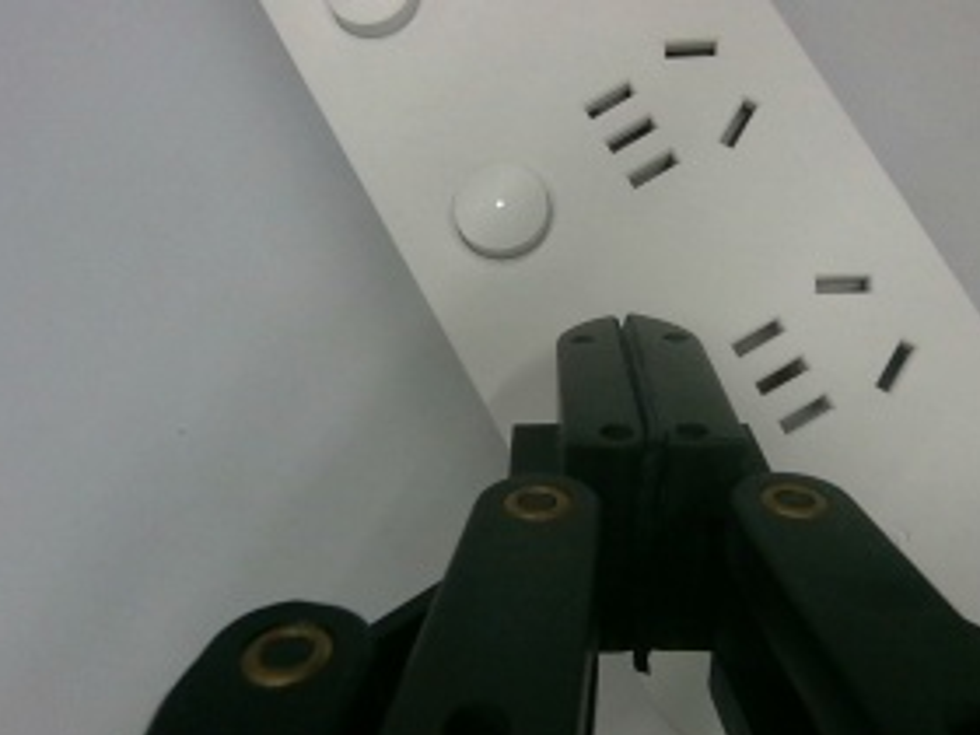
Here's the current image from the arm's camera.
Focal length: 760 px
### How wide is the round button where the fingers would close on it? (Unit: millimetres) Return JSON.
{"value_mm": 14}

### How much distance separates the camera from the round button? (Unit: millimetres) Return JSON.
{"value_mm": 113}

